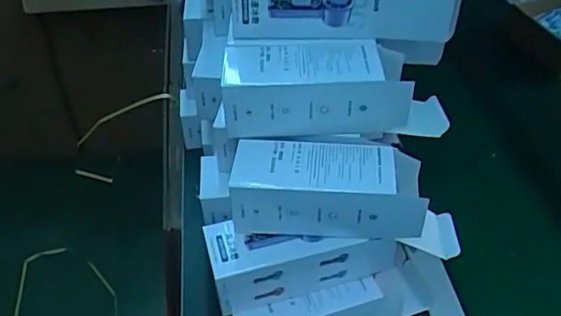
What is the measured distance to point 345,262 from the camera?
57.7 centimetres

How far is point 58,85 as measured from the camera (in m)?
1.789

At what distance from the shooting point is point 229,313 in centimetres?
58.2

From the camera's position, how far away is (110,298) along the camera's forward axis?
5.622ft

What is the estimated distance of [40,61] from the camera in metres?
1.719

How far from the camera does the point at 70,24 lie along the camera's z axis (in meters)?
1.549

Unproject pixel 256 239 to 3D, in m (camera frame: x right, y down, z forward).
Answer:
(-0.025, 0.085, 0.574)

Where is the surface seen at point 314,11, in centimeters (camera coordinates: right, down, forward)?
(3.6, -15.4, 57.4)

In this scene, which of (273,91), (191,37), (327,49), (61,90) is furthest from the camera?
(61,90)

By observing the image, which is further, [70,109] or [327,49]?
[70,109]

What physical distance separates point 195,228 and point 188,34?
289mm

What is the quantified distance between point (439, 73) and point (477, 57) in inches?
2.50

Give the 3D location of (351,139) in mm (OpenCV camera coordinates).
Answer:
(75, -19, 574)

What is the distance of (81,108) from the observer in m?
1.832

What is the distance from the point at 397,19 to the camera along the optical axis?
0.571 meters

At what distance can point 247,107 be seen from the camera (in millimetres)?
553

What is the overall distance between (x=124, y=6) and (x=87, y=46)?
8.10 inches

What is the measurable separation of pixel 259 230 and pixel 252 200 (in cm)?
4.6

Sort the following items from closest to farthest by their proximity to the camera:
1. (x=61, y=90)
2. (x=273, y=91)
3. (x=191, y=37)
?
(x=273, y=91) → (x=191, y=37) → (x=61, y=90)

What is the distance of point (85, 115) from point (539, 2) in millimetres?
1428

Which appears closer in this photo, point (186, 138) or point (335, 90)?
point (335, 90)

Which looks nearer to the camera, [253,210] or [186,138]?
[253,210]

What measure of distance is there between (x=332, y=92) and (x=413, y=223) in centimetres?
15.4
